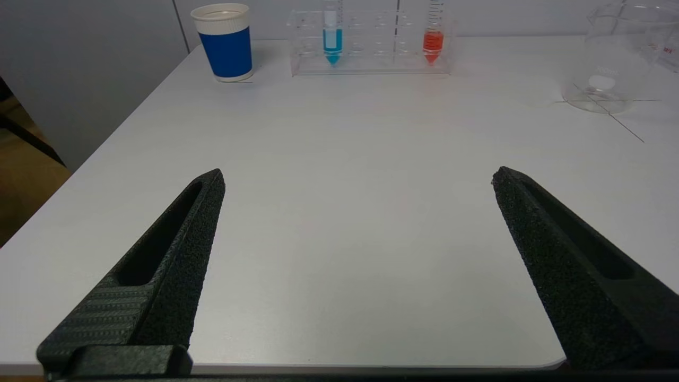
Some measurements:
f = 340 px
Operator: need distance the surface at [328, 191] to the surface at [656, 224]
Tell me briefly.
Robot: Around 28.1 cm.
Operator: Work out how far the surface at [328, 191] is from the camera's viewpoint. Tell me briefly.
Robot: Roughly 32.3 cm from the viewpoint.
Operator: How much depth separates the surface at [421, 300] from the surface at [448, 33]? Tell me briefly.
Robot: 27.4 cm.
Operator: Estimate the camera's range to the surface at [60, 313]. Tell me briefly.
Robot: 24.0 cm or so.
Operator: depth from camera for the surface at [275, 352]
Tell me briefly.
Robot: Roughly 21.4 cm from the viewpoint.
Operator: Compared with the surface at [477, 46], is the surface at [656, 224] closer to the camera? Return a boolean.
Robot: True
